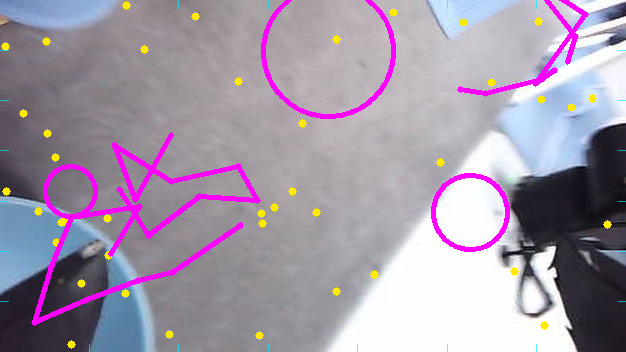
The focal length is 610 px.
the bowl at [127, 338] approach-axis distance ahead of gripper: 0.098 m
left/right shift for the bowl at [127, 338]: 0.085 m to the left
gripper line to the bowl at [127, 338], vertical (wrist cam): 0.104 m down
